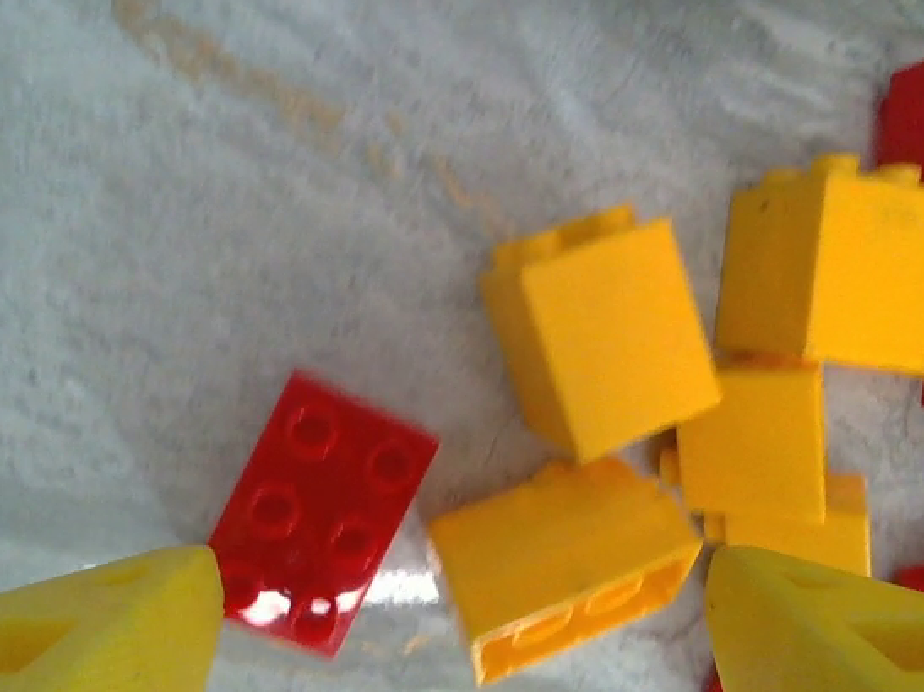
<question>With the origin at the tipped orange-yellow brick seen at (565, 562) and x increasing to the left in the image, is the red brick seen at (320, 512)'s x coordinate negative or positive?</question>
<answer>positive</answer>
<question>Would the left-right distance between the red brick seen at (320, 512) and the tipped orange-yellow brick seen at (565, 562) start shrinking if the red brick seen at (320, 512) rolled toward the left of the picture?</question>
<answer>no</answer>
